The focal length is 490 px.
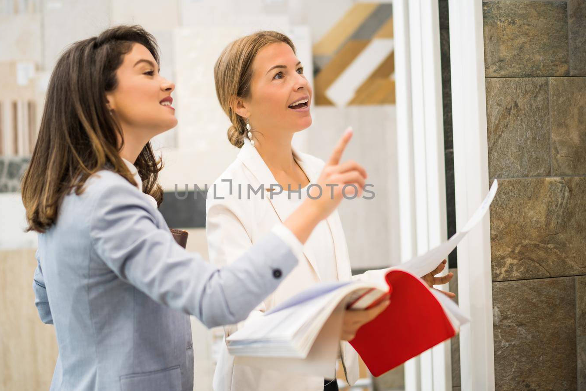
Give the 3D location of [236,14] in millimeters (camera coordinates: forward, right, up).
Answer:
(2912, -339, 1073)

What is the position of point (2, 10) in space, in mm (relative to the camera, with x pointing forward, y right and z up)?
(2835, -1711, 1088)

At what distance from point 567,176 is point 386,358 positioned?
775 mm

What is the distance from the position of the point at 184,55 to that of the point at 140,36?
1785mm

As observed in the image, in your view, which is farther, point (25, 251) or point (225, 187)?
point (25, 251)

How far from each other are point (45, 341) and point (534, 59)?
2736 mm

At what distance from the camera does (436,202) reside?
1.57 meters

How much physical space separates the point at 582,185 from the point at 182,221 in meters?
2.06

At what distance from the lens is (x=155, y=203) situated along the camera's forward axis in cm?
109

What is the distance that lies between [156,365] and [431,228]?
3.28 feet

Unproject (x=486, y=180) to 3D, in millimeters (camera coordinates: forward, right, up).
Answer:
(1389, 533, 43)

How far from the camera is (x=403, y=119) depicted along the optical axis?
182 centimetres

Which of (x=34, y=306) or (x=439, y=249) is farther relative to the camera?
(x=34, y=306)

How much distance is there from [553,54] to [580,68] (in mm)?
84

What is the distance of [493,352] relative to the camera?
4.63ft

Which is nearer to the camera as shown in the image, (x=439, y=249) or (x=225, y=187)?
(x=439, y=249)

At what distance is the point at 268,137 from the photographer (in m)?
1.37

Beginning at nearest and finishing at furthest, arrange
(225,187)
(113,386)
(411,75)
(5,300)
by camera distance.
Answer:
(113,386) < (225,187) < (411,75) < (5,300)

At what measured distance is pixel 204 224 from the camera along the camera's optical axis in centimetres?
295

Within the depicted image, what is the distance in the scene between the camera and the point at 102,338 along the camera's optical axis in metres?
0.93

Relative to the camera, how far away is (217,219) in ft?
3.86

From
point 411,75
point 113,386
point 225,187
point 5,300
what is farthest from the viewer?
point 5,300

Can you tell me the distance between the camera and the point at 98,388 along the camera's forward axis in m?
0.92
